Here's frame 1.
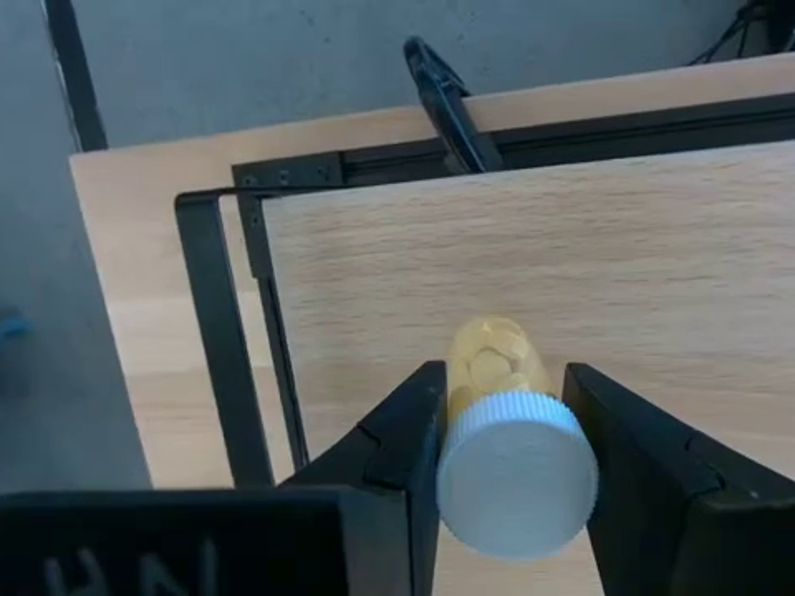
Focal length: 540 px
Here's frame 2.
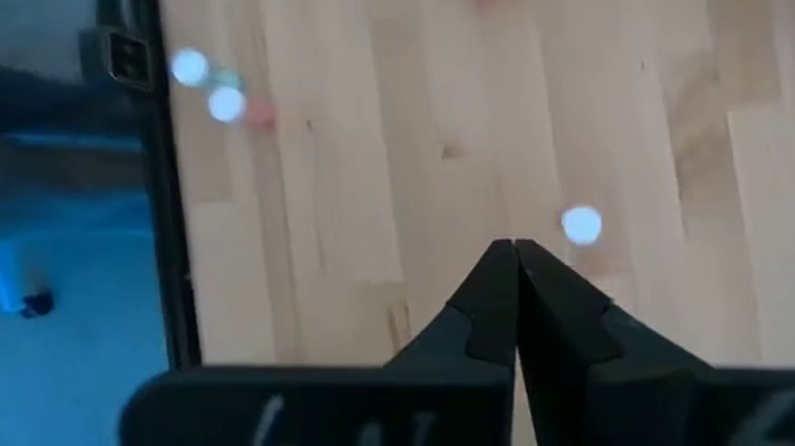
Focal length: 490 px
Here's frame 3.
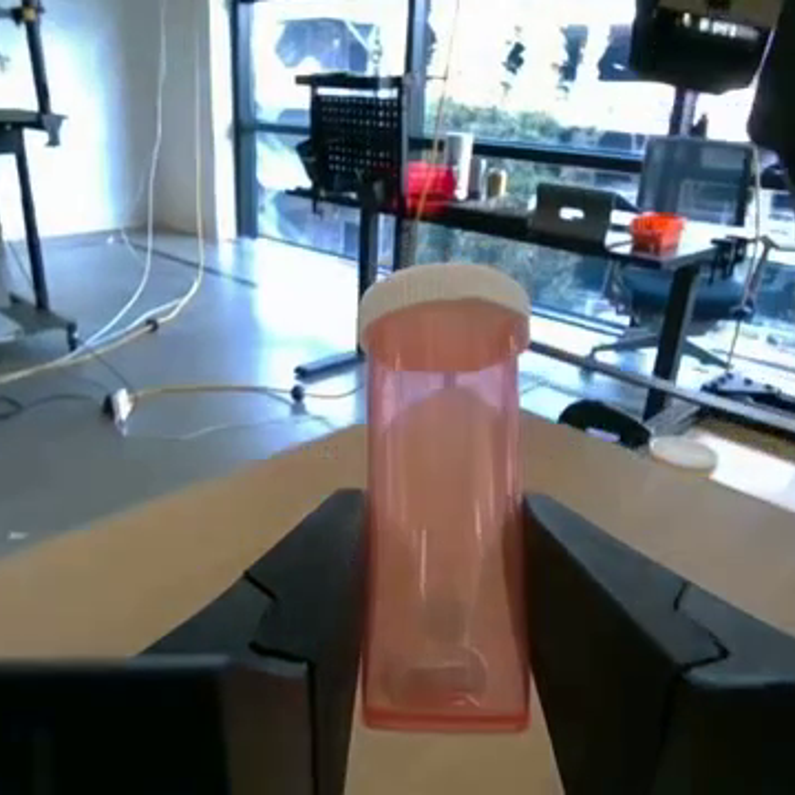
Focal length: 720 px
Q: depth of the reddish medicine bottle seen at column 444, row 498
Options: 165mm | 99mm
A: 99mm
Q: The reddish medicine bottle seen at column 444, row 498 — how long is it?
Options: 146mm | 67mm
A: 67mm
